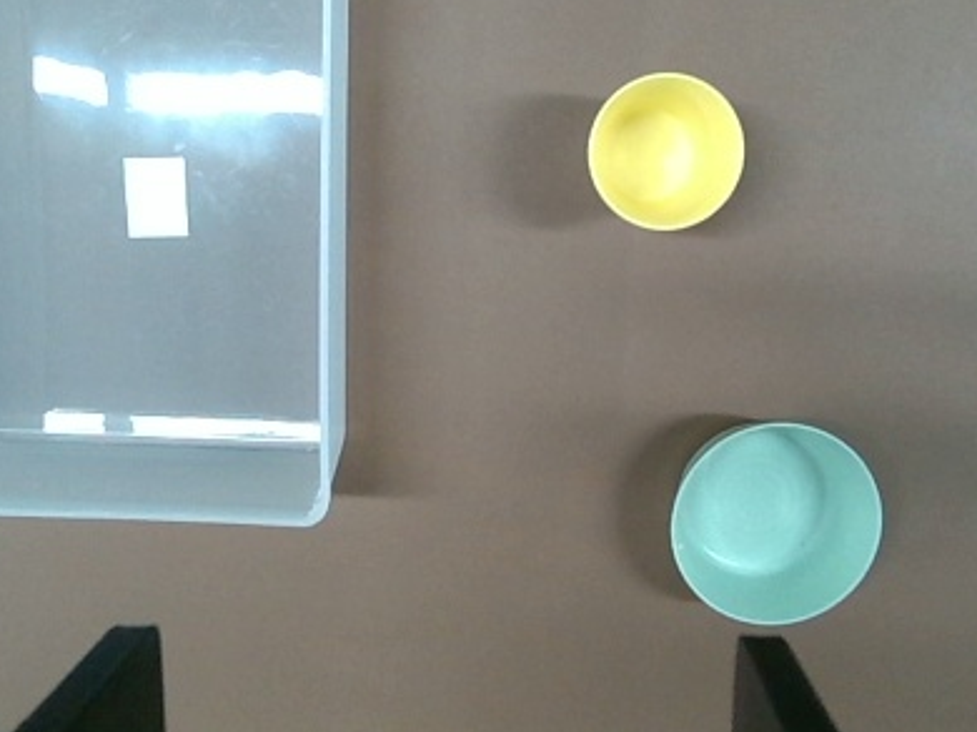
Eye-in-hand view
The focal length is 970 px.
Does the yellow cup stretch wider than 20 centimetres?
no
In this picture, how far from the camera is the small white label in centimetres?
56.2 centimetres
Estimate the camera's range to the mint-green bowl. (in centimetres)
59.1 centimetres
